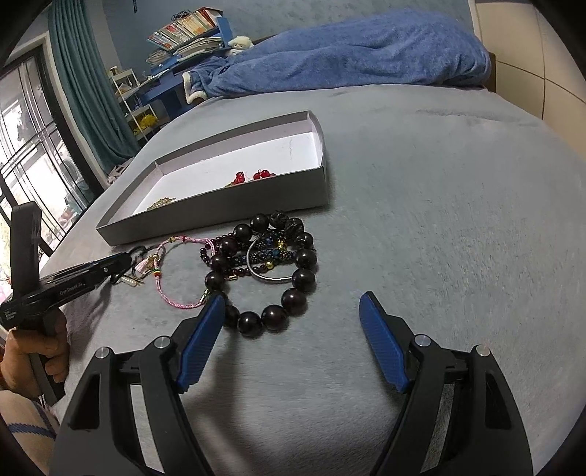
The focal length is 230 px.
the surface at (112,145) range from camera - 137.7 centimetres
the surface at (435,81) vs the surface at (141,169) nearer camera - the surface at (141,169)
the surface at (322,333) distance from lens - 11.5 centimetres
estimated 3D distance, the surface at (351,95) to the surface at (435,81) - 41.8 centimetres
the surface at (117,115) z-depth - 136.1 centimetres
the surface at (351,131) camera depth - 30.0 centimetres
